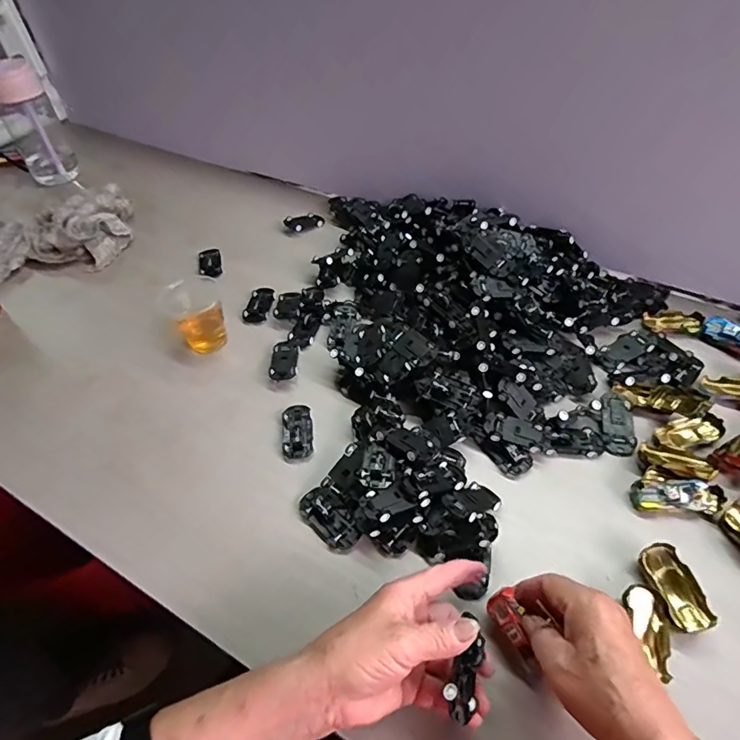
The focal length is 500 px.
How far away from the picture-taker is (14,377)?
61.3 cm

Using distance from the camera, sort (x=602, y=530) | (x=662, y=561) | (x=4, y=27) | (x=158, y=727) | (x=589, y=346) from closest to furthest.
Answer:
(x=158, y=727), (x=662, y=561), (x=602, y=530), (x=589, y=346), (x=4, y=27)

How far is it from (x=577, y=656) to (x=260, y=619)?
0.237m

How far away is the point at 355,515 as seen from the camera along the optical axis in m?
0.445

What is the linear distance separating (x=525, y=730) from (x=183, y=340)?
0.505 metres

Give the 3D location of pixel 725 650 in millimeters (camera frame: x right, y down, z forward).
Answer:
(265, 210, 376)

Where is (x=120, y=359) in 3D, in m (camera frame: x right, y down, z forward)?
(-0.300, -0.013, 0.606)

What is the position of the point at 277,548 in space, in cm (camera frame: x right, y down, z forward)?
(-8.1, 15.5, 43.8)

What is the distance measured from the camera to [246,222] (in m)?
0.763

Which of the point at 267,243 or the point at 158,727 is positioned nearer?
the point at 158,727

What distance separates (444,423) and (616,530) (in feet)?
0.581

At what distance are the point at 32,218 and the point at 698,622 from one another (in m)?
0.901

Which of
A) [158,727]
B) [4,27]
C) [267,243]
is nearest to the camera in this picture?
[158,727]

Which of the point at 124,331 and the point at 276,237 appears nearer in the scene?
the point at 124,331

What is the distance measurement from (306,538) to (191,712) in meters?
0.160

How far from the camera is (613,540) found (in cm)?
43.8

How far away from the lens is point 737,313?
60.3cm

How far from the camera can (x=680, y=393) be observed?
1.675 feet

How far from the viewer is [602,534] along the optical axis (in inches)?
17.43

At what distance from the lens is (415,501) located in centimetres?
42.7

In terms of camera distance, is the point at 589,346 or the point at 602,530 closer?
the point at 602,530

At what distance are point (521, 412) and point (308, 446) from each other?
21.7 cm

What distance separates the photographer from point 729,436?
0.479 m
